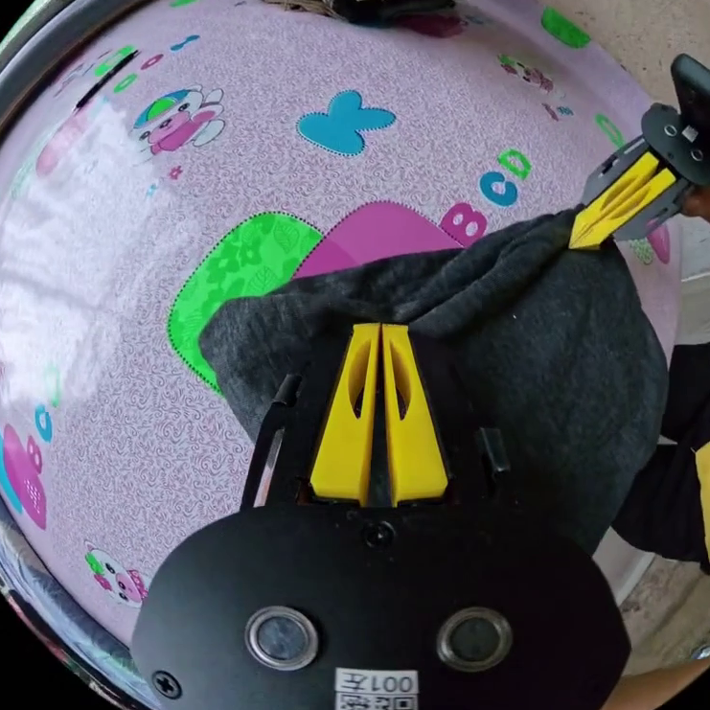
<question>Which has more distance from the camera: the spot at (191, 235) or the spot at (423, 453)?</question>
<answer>The spot at (191, 235)</answer>
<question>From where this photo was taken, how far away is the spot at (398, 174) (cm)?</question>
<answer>About 19.8 cm</answer>
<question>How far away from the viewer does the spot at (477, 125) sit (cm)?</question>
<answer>About 20.8 cm</answer>
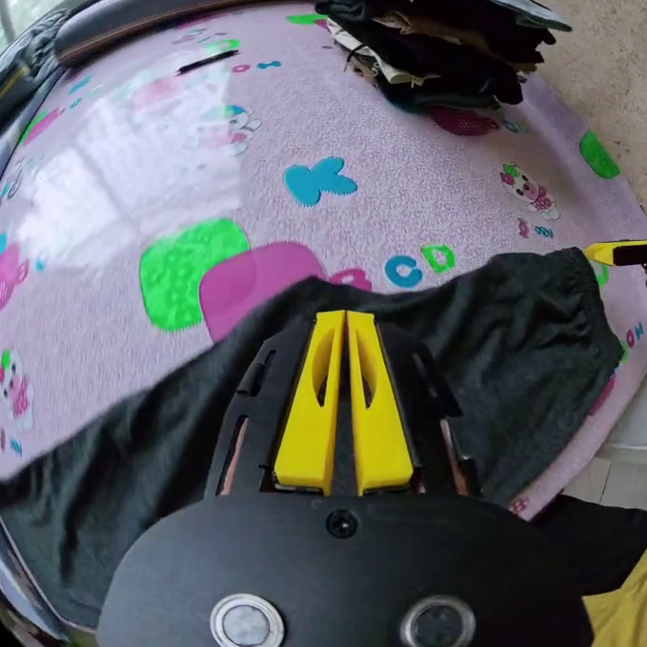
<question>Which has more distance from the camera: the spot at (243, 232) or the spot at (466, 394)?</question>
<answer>The spot at (243, 232)</answer>
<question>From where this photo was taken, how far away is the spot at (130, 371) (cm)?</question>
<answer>About 25.4 cm</answer>
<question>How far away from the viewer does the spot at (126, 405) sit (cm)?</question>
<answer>About 21.5 cm</answer>
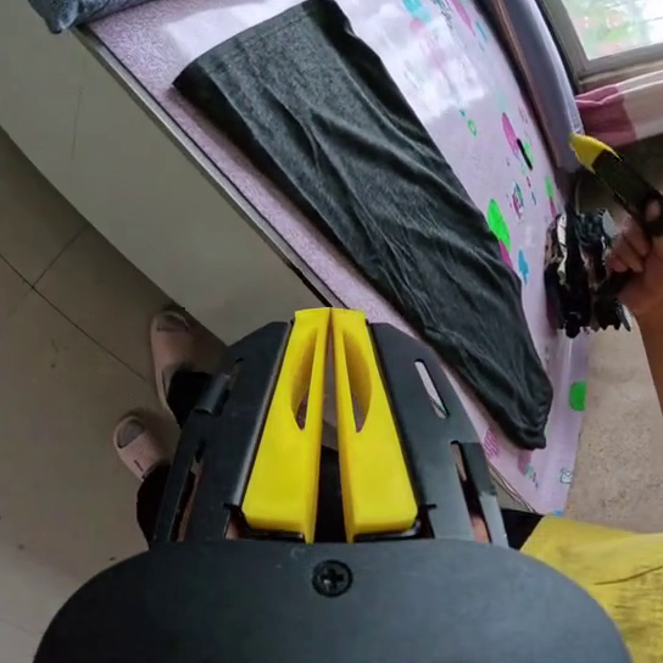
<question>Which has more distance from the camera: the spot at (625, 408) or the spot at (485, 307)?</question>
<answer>The spot at (625, 408)</answer>
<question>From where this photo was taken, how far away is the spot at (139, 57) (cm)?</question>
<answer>About 23.3 cm</answer>
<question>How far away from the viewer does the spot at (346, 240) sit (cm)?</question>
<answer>About 40.4 cm</answer>
